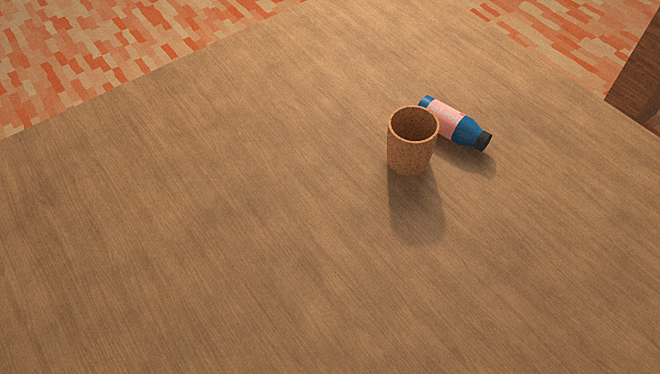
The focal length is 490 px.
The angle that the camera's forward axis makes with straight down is 35 degrees.
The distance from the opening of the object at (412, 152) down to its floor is 8 centimeters.
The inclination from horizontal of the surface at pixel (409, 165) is 86 degrees.
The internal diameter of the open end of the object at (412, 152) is 6 centimeters.
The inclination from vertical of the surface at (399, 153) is 2 degrees.
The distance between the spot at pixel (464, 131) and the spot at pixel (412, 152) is 11 centimeters.
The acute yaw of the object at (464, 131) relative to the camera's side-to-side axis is 40 degrees.
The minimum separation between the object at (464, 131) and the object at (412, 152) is 3 centimeters.
